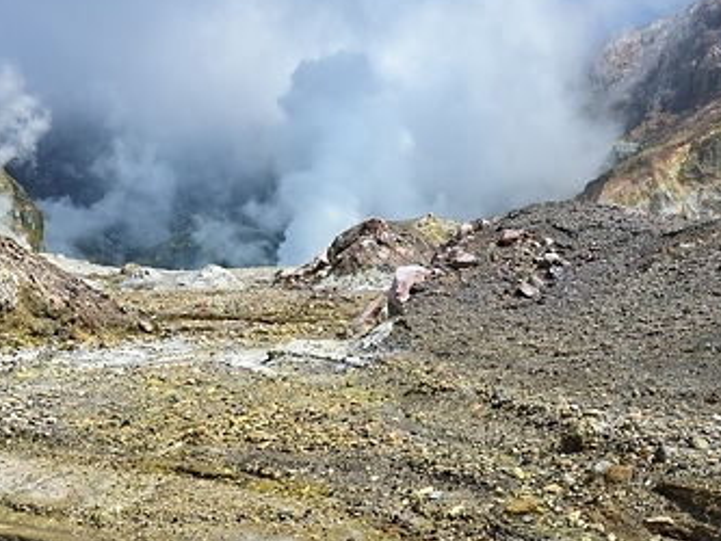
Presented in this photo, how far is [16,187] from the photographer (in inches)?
1992

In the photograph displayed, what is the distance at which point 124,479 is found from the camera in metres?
6.66

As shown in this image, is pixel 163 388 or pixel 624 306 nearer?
pixel 163 388

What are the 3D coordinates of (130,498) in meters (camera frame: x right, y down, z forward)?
(-1.84, 1.84, 6.23)

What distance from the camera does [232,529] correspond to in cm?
578

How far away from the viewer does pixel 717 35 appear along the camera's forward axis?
7030 centimetres

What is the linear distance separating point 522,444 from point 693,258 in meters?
7.06

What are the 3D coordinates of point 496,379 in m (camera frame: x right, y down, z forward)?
(1.62, 1.38, 10.04)

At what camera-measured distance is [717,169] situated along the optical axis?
59119 mm

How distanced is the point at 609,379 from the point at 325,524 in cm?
498

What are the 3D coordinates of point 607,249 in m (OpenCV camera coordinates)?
(4.16, -0.26, 14.50)

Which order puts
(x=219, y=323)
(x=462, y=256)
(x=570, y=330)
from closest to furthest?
(x=570, y=330), (x=462, y=256), (x=219, y=323)

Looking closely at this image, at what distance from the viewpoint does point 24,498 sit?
244 inches

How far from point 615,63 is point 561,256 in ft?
226

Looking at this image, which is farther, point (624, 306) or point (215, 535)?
point (624, 306)

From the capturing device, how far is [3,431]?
308 inches

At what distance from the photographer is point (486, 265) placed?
14.7m

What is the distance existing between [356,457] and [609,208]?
10653 mm

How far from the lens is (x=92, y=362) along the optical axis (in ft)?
39.5

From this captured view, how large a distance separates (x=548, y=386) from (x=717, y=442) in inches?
118

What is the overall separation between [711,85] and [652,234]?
194 feet

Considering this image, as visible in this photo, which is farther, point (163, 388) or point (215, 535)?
point (163, 388)

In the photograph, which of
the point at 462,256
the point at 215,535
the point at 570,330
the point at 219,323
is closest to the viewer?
the point at 215,535
